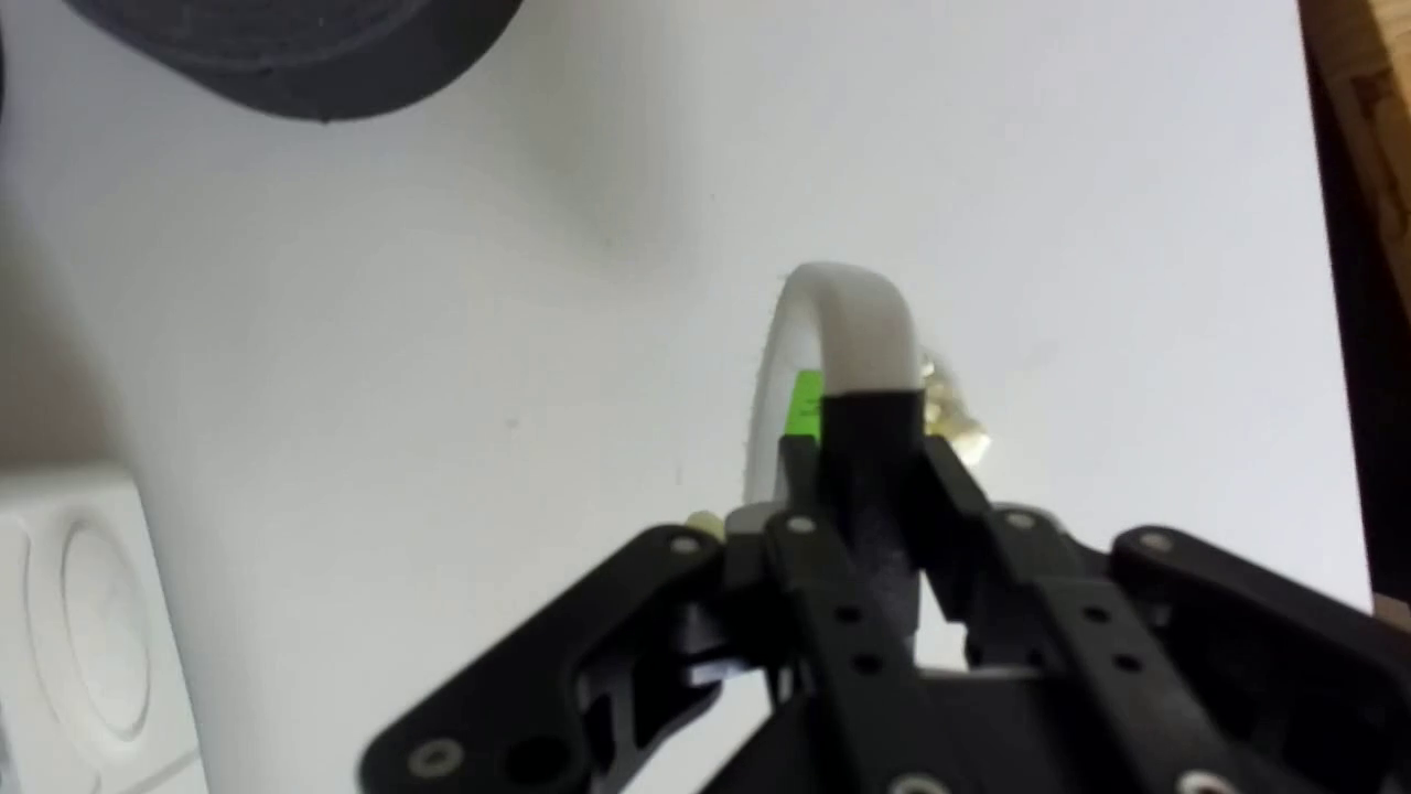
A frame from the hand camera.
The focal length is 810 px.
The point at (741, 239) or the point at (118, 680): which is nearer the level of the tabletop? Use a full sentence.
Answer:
Of the point at (741, 239) and the point at (118, 680), the point at (741, 239) is lower.
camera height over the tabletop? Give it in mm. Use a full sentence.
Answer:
The camera is 280 millimetres above the tabletop.
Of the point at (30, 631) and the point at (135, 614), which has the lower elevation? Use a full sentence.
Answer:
Of the point at (30, 631) and the point at (135, 614), the point at (135, 614) is lower.
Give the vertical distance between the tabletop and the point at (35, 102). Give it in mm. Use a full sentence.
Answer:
Relative to the tabletop, the height of the point at (35, 102) is 0 millimetres.
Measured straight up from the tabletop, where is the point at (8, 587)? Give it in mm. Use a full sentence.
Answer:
Measured up from the tabletop, the point at (8, 587) is at 74 millimetres.
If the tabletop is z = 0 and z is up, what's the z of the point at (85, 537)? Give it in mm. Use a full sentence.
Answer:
The point at (85, 537) is 47 millimetres above the tabletop.
